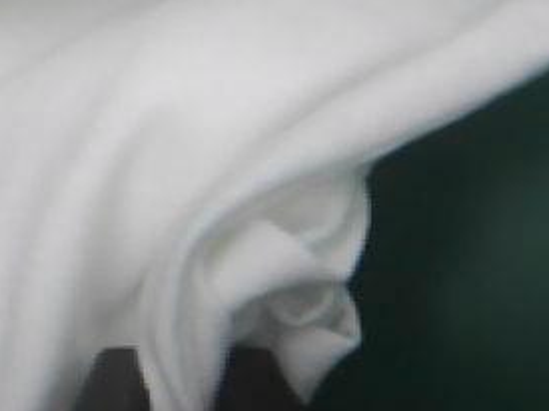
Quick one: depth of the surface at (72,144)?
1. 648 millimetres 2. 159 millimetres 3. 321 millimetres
2
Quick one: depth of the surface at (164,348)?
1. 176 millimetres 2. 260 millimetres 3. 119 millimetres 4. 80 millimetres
3
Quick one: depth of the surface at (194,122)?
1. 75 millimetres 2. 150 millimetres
2
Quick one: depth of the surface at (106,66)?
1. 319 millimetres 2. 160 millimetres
2
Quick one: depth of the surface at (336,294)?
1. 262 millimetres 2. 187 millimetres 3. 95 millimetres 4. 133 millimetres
4
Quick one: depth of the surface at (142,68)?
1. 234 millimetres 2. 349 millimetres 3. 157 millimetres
3
